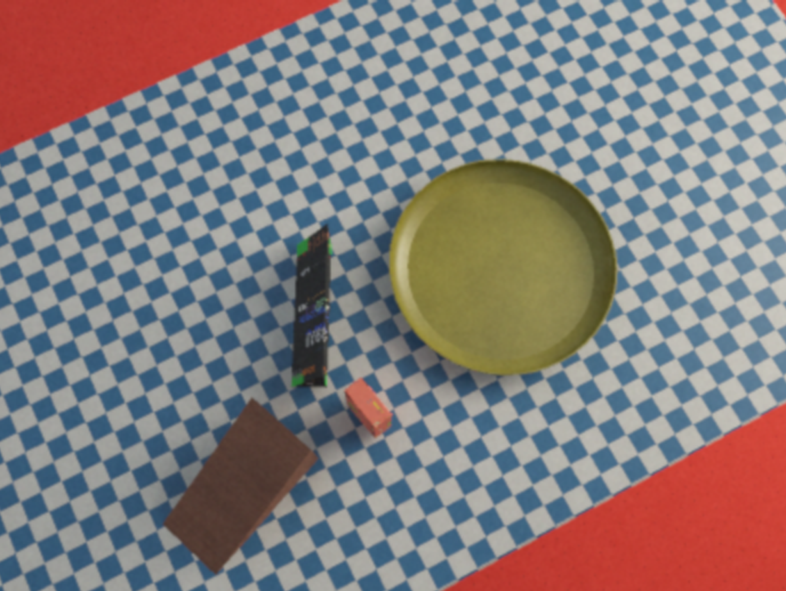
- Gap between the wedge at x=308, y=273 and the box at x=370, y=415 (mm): 25 mm
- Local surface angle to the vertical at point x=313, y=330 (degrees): 32 deg
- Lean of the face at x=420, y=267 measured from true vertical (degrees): 90 deg
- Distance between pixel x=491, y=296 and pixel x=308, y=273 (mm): 172 mm
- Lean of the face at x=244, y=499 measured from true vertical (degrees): 61 deg
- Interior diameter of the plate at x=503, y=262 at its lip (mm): 208 mm
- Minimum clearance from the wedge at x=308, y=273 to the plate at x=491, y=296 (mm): 55 mm
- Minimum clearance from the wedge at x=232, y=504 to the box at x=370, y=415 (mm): 50 mm
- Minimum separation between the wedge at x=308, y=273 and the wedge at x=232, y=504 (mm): 32 mm
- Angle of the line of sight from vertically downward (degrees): 18 deg
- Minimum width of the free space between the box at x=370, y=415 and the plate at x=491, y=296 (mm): 70 mm
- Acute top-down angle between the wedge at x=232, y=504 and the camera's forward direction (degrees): 38 deg
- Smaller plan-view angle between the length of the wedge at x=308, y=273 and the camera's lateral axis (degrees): 90 deg
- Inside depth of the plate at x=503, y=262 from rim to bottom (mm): 15 mm
